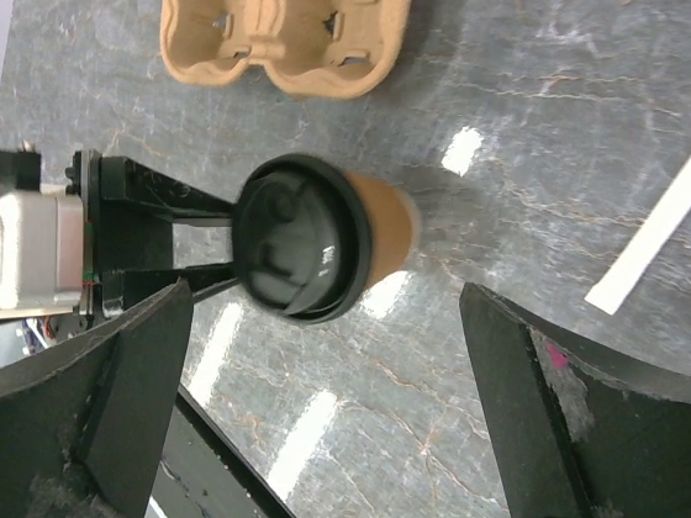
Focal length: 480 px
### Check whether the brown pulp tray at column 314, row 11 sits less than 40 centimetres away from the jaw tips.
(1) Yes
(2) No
1

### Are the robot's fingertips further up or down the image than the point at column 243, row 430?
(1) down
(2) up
2

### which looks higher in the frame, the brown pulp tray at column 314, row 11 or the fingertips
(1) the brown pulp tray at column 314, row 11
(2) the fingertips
1

